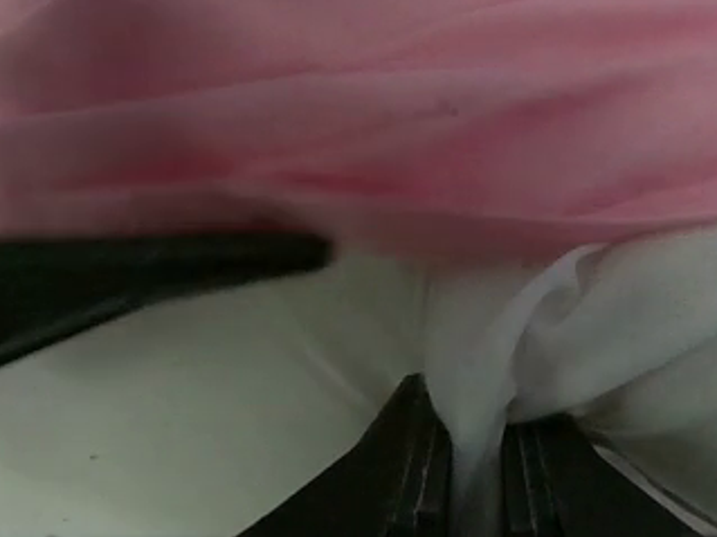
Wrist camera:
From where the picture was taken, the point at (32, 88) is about 14 cm away.
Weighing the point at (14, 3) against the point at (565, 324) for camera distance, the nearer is the point at (565, 324).
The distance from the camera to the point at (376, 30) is 12 cm.
